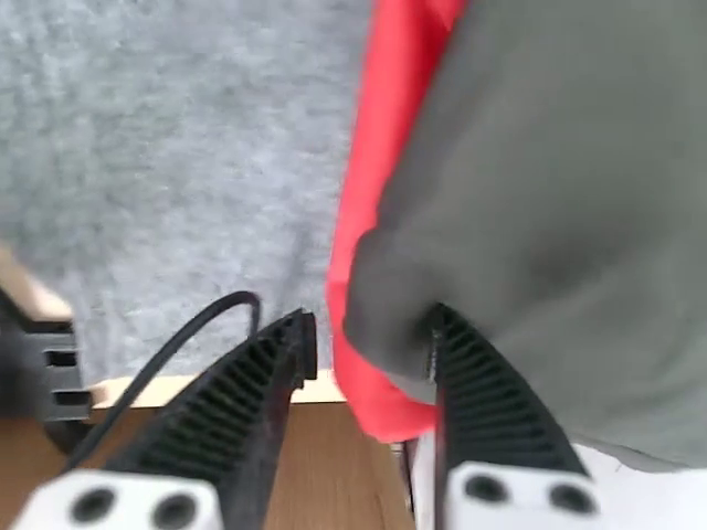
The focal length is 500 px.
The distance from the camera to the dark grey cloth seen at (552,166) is 130 millimetres.
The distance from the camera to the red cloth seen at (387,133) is 126 millimetres.
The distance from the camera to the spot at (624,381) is 153 millimetres.
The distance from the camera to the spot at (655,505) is 412 millimetres.
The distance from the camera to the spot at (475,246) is 137 millimetres.
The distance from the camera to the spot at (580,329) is 150 millimetres.
